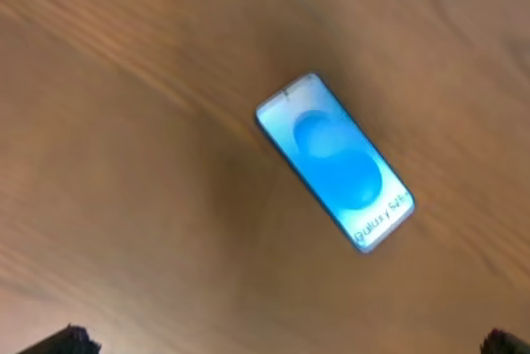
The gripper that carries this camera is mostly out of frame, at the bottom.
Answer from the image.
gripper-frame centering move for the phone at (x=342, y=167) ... 5cm to the right, then 7cm down
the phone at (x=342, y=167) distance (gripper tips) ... 30cm
